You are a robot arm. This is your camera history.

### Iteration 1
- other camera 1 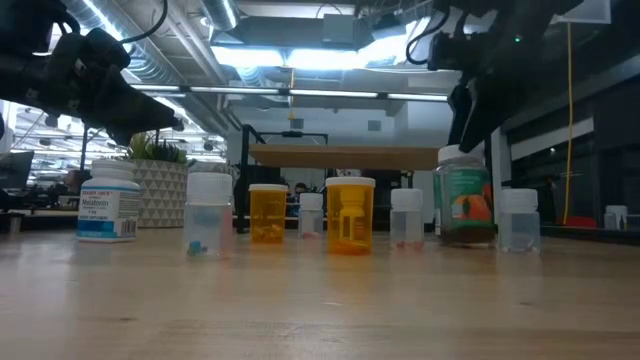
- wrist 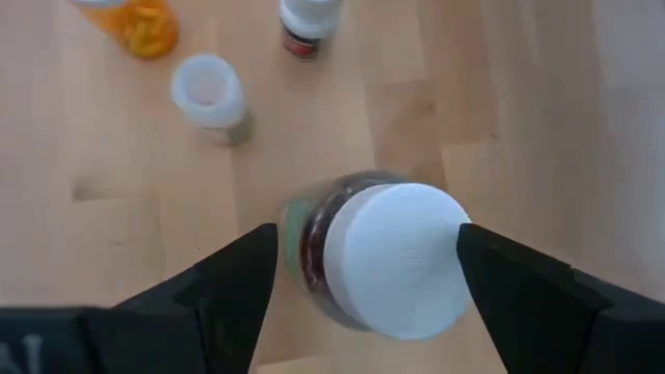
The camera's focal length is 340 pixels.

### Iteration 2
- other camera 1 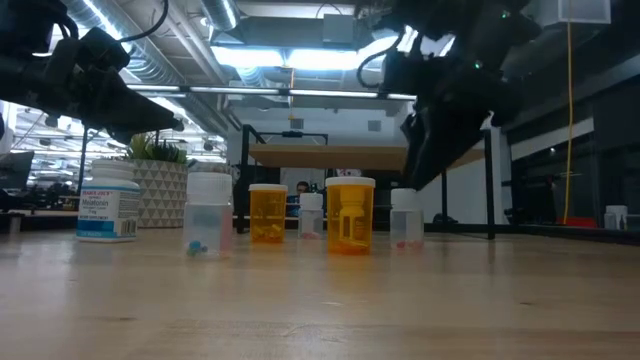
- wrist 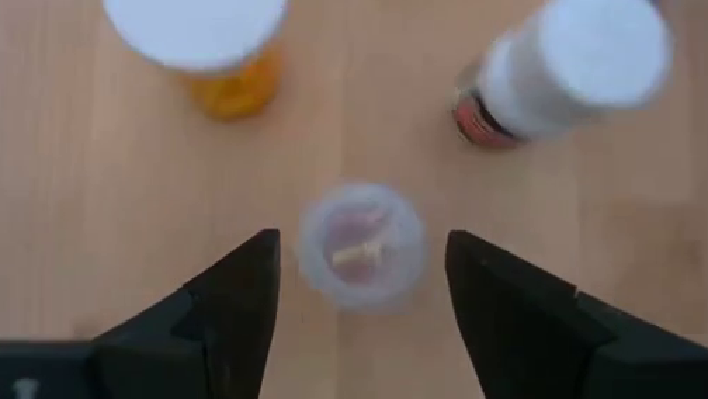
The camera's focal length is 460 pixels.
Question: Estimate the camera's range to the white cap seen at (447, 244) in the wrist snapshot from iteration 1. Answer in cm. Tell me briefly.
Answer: Somewhere near 10.5 centimeters.

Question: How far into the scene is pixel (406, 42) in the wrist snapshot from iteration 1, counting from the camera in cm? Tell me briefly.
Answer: It's 22.9 centimeters away.

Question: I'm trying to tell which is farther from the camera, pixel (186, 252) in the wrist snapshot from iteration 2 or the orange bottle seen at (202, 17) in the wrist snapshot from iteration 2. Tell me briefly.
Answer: Pixel (186, 252) in the wrist snapshot from iteration 2 is farther.

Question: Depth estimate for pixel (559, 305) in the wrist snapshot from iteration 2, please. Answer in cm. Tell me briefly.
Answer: Around 7.4 centimeters.

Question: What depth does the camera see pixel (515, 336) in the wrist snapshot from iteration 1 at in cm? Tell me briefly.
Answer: 8.0 centimeters.

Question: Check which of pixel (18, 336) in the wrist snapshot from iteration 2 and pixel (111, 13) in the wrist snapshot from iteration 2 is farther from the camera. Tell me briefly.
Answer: That's pixel (18, 336) in the wrist snapshot from iteration 2.

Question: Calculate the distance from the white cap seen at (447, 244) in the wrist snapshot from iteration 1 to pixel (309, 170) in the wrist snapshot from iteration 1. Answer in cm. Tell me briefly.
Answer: About 11.9 centimeters.

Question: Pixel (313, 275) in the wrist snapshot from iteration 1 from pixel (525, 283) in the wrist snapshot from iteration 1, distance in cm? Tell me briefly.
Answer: Somewhere around 6.5 centimeters.

